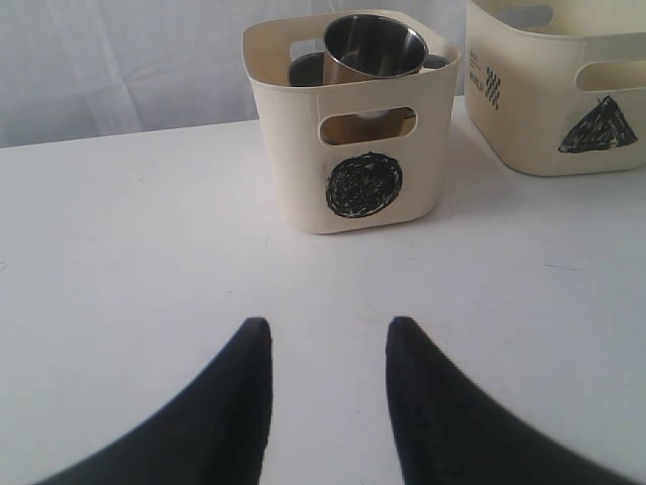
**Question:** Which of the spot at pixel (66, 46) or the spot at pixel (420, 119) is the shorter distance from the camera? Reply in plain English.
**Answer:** Looking at the spot at pixel (66, 46) and the spot at pixel (420, 119), what sits nearer the lens is the spot at pixel (420, 119).

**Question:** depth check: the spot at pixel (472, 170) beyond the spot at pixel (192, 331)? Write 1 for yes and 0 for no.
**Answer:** 1

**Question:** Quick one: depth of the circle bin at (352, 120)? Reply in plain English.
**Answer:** The photo places the circle bin at (352, 120) at a depth of 0.459 m.

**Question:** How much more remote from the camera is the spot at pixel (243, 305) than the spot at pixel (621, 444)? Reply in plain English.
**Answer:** Relative to the spot at pixel (621, 444), the spot at pixel (243, 305) is further back by 0.131 m.

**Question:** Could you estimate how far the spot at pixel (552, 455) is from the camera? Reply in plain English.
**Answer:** Looking through the camera, the spot at pixel (552, 455) is about 0.065 m away.

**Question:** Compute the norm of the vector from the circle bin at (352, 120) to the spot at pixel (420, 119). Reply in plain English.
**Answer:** A string stretched from the circle bin at (352, 120) to the spot at pixel (420, 119) would measure 0.062 m.

